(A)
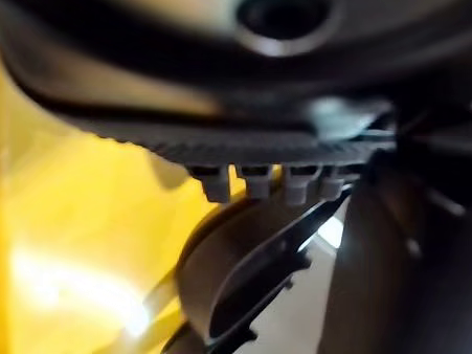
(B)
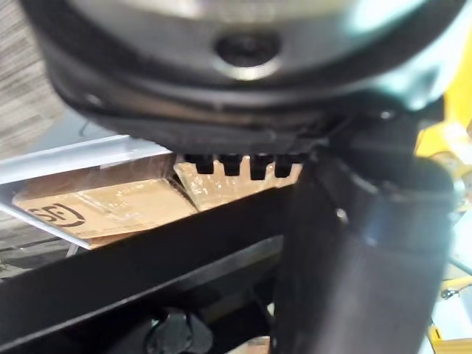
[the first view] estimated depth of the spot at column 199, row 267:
9 inches.
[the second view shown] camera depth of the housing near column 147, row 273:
4 inches.
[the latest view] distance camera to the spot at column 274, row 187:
5 inches.
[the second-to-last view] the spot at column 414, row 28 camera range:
2 inches.
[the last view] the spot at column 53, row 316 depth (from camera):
3 inches.
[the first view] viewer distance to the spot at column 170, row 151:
3 inches.
